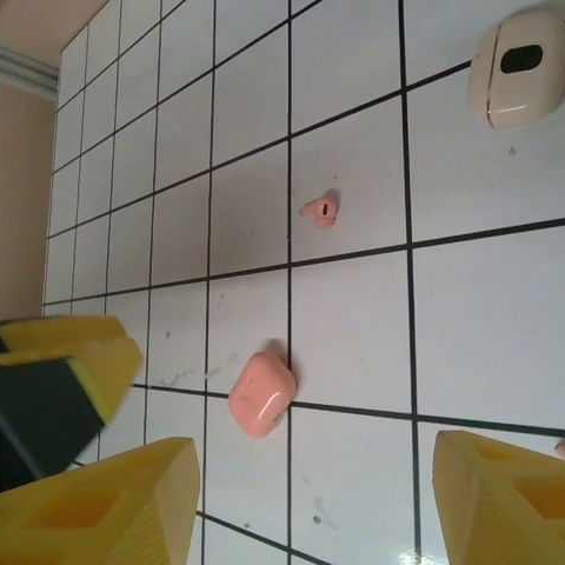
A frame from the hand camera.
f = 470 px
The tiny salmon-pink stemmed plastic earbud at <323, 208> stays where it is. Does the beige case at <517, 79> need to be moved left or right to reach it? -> left
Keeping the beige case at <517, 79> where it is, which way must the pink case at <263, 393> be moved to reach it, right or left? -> right
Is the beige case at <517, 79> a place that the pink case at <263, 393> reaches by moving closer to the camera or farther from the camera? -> closer
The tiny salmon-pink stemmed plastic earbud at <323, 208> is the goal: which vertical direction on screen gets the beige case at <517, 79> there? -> down
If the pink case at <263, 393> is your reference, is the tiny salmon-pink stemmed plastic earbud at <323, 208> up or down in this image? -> up
